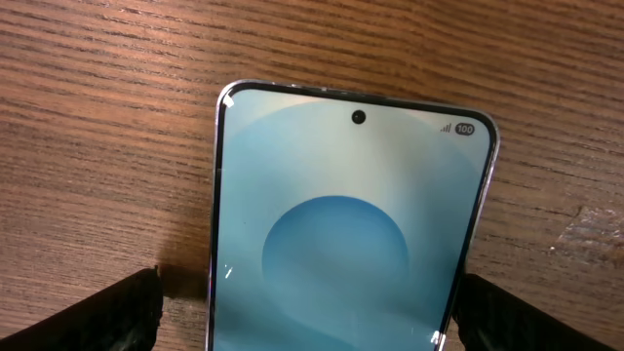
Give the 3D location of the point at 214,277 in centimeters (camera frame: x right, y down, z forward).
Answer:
(-2.9, 3.0, 9.3)

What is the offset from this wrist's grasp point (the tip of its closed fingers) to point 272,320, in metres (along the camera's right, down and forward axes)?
(-0.011, 0.009, -0.002)

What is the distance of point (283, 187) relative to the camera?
0.276 ft

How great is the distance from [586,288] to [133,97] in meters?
0.14

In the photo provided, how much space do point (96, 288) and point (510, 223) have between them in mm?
130

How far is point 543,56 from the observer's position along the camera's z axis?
8.1 centimetres

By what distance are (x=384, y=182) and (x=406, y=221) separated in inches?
0.50

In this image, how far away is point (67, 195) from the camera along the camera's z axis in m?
0.09

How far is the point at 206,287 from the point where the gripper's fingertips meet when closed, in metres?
0.03

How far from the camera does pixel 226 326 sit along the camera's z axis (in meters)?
0.10

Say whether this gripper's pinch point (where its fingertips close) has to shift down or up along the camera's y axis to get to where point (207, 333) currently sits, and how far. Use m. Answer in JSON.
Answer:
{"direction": "down", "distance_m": 0.017}

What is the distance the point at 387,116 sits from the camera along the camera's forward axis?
0.08 metres

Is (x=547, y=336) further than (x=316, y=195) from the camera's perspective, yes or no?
No

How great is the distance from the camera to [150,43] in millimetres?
82

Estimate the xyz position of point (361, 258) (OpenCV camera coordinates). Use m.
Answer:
(0.014, 0.023, 0.088)

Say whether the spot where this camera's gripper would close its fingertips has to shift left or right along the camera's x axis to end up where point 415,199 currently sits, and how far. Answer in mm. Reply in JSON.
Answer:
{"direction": "right", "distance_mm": 29}

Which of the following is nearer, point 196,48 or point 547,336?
point 547,336

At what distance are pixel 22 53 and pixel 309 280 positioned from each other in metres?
0.10

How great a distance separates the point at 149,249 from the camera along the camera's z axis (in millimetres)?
97

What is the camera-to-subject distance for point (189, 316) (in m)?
0.10

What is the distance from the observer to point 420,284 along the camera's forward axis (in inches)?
3.57

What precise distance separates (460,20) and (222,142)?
0.224 ft

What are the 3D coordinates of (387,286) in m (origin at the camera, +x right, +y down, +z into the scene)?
(0.021, 0.031, 0.090)

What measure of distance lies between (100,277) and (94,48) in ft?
0.23

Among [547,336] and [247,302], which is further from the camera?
[247,302]
